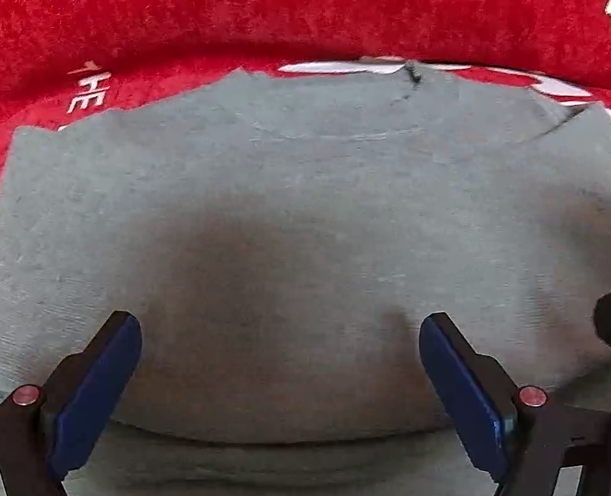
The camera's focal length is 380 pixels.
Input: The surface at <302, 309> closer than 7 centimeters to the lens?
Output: no
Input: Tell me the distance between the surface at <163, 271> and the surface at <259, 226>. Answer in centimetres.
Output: 4.8 centimeters
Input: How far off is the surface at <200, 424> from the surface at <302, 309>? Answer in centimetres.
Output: 5.8 centimeters
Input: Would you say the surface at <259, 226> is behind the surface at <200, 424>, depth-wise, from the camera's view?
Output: yes
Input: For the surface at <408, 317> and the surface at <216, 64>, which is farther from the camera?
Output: the surface at <216, 64>
